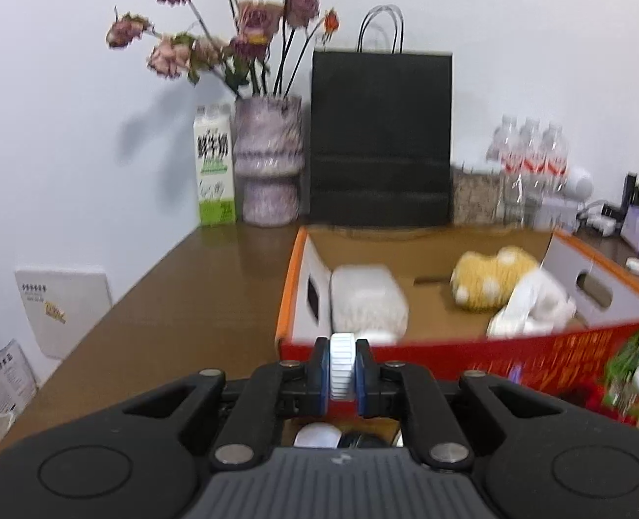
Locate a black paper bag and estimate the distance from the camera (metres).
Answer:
(380, 139), 0.624 metres

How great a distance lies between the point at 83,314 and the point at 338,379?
1.09 m

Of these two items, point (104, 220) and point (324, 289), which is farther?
point (104, 220)

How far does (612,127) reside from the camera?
65.7cm

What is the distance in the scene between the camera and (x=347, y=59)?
0.58 meters

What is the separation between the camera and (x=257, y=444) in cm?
6.3

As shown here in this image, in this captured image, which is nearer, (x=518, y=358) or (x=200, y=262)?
(x=518, y=358)

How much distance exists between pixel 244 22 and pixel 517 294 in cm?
51.9

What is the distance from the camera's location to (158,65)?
478mm

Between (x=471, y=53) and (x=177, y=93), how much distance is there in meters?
0.64

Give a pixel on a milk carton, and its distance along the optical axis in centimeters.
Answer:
(216, 174), 67.4 centimeters

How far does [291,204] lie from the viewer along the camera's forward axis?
69.7 cm

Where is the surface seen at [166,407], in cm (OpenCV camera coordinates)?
(-3.9, 3.7, 8.1)

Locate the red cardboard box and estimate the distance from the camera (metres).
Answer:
(518, 360), 0.212 metres

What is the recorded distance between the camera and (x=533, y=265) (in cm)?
35.0

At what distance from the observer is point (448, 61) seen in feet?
1.82

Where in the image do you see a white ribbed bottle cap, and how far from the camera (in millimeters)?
[342,365], 119 millimeters

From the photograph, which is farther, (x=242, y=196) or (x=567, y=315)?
(x=242, y=196)

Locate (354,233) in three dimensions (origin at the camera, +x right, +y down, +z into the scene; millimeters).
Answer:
(40, -30, 423)

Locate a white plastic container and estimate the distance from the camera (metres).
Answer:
(368, 299), 0.322 metres

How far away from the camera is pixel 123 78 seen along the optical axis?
698mm

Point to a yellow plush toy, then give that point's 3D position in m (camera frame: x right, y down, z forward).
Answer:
[493,284], at (0.178, 0.026, 0.347)

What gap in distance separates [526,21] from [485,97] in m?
0.23
